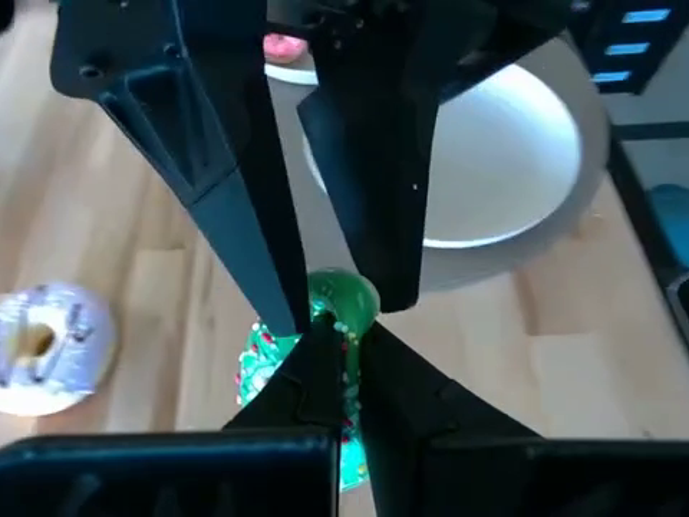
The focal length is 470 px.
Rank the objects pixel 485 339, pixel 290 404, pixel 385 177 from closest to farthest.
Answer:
1. pixel 290 404
2. pixel 385 177
3. pixel 485 339

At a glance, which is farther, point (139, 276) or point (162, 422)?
point (139, 276)

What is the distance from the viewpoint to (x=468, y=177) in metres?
0.38

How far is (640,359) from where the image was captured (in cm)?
30.9

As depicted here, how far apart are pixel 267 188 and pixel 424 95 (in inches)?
2.59

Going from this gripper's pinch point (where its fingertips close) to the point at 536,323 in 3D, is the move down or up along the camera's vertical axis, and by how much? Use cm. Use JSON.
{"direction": "down", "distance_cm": 2.4}

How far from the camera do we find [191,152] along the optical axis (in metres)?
0.10

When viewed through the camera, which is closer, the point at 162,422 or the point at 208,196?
the point at 208,196

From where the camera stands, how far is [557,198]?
339mm

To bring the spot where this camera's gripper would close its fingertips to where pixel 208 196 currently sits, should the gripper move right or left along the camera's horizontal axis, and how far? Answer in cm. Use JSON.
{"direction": "left", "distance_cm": 3.4}

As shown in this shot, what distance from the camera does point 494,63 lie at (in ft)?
0.54

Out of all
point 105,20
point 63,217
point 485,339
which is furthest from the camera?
point 63,217

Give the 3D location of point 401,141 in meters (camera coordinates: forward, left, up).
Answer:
(0.135, -0.016, 0.034)

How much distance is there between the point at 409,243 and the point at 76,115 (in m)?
0.42

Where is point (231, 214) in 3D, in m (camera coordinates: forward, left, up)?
(0.104, 0.026, 0.010)

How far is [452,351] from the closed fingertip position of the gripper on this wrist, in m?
0.22

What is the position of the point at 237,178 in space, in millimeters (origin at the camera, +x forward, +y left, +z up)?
(100, 23, 17)

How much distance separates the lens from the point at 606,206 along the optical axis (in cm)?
37.5

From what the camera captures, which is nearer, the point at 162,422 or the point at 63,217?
the point at 162,422

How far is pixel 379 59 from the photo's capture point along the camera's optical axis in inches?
5.34

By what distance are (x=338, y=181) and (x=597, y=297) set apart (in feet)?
0.87

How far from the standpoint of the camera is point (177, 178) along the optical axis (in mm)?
108

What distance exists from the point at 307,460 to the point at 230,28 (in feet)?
0.30

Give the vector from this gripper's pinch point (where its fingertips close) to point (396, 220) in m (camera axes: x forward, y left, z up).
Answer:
(0.024, -0.011, 0.031)

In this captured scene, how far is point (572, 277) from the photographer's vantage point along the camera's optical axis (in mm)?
341

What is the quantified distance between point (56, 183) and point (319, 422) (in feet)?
1.35

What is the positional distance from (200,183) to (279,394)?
5.7cm
